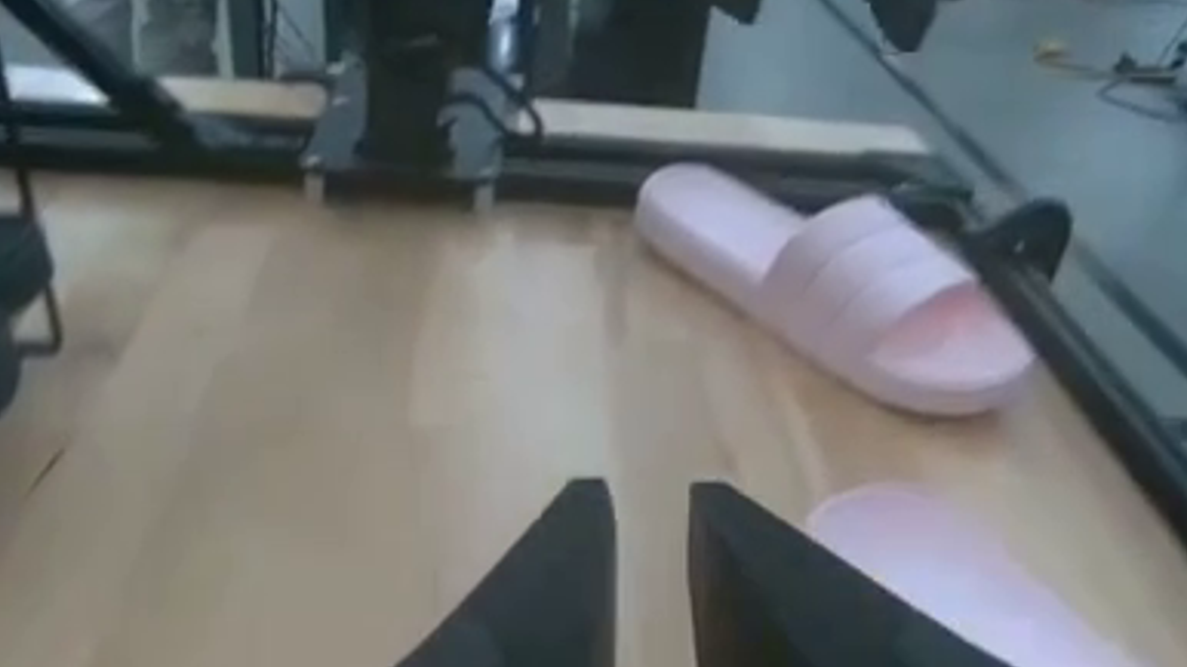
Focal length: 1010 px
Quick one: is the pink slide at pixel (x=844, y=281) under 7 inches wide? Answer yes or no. yes
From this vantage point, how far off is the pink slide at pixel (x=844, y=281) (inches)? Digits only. 19.9
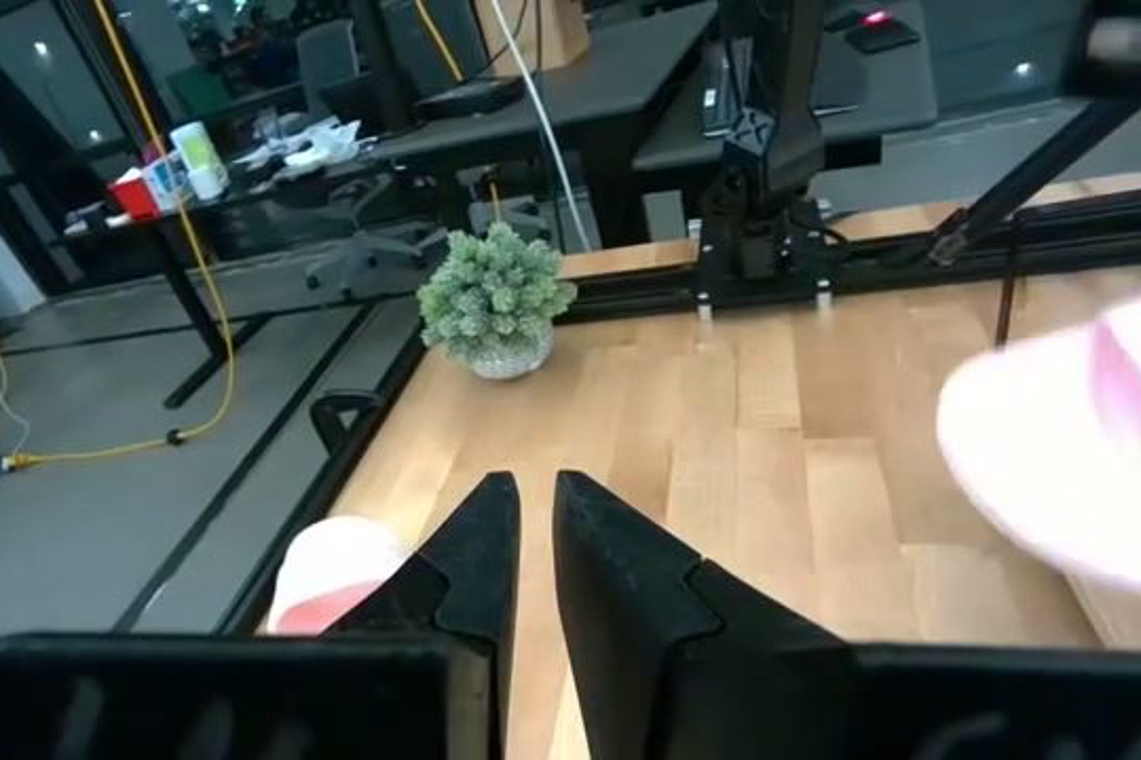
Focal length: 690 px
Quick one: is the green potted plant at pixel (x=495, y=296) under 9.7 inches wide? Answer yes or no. yes
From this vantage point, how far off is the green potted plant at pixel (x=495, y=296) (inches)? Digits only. 23.8
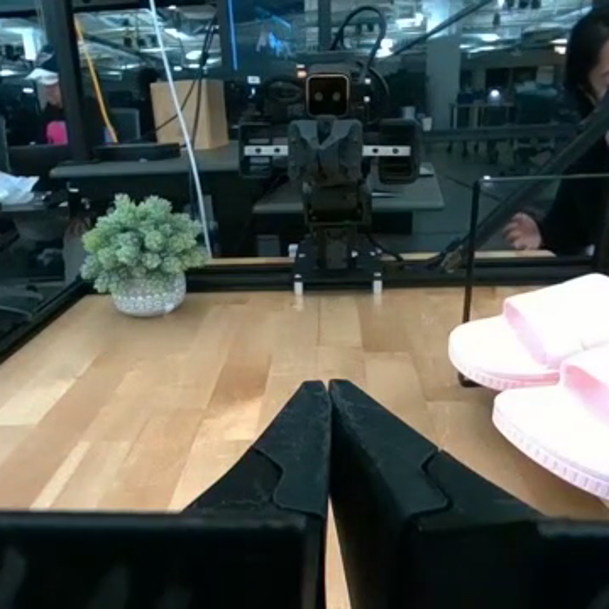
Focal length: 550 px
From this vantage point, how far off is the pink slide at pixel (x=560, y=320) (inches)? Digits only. 15.0
